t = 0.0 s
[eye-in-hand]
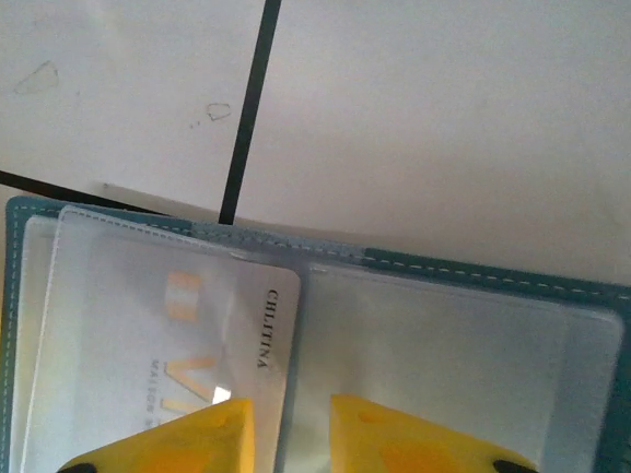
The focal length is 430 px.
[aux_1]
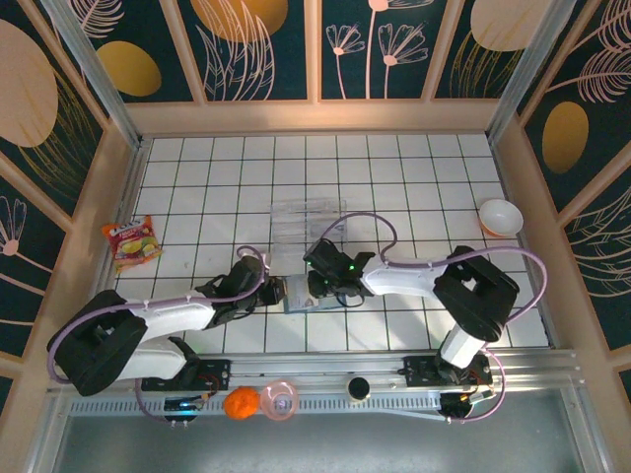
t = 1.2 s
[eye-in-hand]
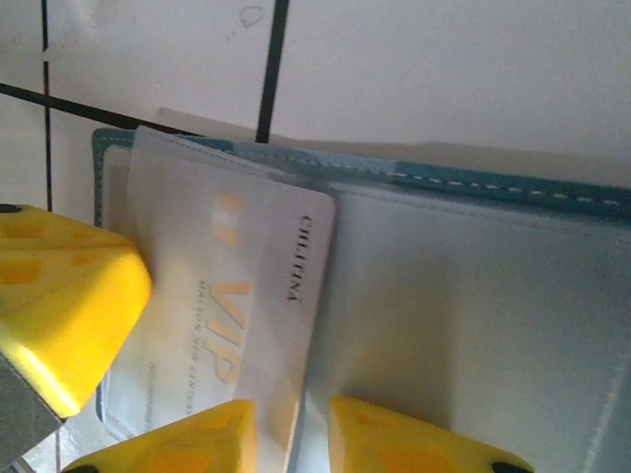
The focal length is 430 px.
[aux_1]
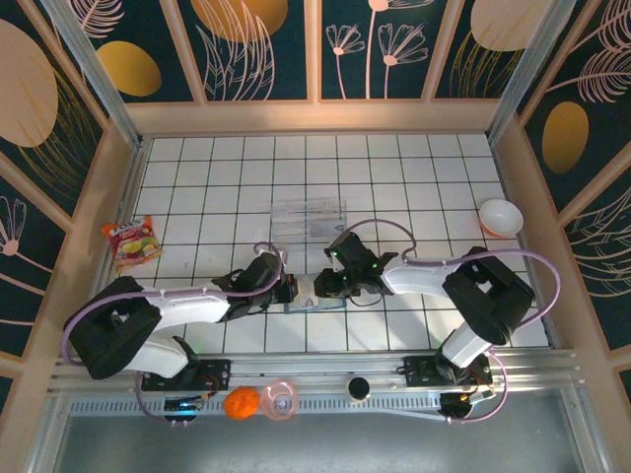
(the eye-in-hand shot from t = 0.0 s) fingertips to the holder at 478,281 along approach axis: 0.5 inches
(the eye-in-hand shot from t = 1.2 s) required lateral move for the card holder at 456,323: Right
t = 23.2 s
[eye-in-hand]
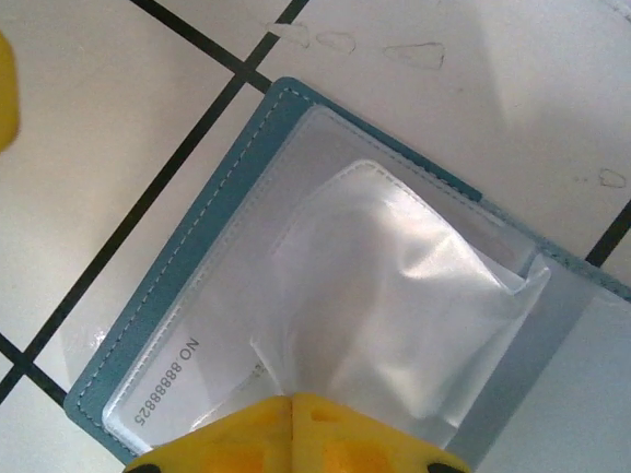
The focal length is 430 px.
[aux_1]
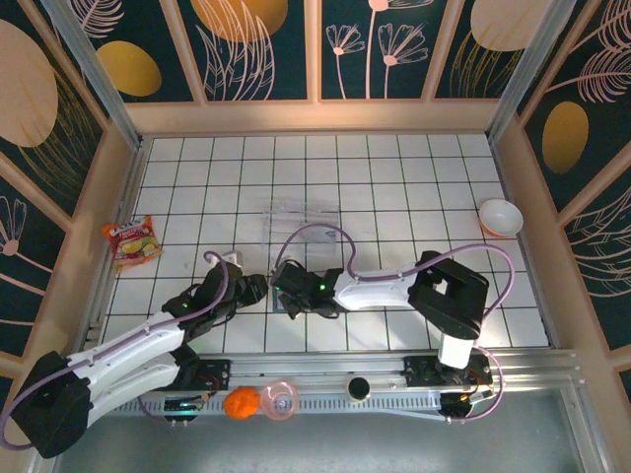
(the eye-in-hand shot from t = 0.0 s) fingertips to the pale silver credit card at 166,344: 1.4 inches
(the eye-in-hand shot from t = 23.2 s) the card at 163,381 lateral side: Left
